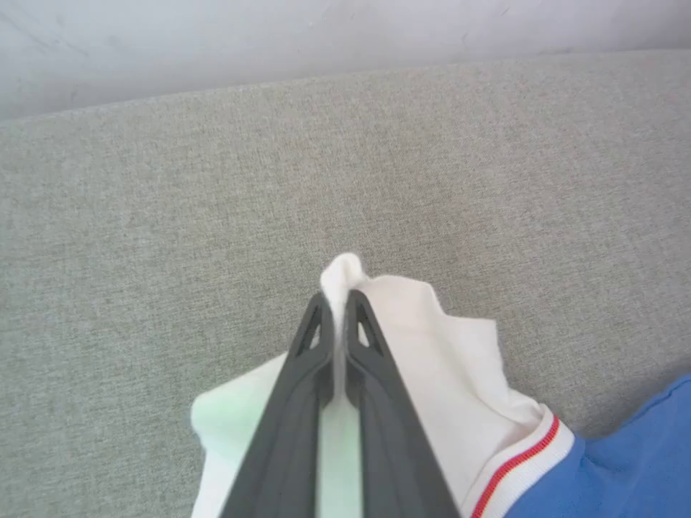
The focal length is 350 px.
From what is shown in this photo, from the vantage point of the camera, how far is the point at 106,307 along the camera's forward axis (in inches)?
6.26

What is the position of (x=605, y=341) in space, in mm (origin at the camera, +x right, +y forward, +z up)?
(133, 177, -42)

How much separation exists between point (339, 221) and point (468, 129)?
0.334 feet

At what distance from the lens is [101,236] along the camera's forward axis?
168 mm

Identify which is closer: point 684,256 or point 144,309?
point 144,309

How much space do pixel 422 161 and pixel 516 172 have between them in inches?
2.23

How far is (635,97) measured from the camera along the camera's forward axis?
234mm

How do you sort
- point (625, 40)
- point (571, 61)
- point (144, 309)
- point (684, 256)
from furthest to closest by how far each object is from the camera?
point (625, 40) > point (571, 61) > point (684, 256) > point (144, 309)

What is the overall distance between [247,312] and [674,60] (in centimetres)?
36.2

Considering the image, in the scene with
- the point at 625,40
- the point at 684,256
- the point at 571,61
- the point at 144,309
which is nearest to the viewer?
the point at 144,309

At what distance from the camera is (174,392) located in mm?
152

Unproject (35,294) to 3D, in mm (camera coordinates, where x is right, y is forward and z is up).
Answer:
(-139, 158, -16)

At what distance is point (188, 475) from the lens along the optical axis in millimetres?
143

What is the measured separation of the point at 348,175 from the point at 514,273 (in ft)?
0.335

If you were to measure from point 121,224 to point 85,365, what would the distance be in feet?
0.214

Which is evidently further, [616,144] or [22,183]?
[616,144]

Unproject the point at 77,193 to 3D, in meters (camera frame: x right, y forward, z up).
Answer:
(-0.133, 0.174, 0.032)

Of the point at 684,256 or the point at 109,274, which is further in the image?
the point at 684,256

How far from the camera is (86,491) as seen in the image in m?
0.139

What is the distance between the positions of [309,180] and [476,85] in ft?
0.432

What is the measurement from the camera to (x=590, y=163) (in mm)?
211

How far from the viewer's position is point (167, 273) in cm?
16.6

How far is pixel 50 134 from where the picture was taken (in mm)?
184
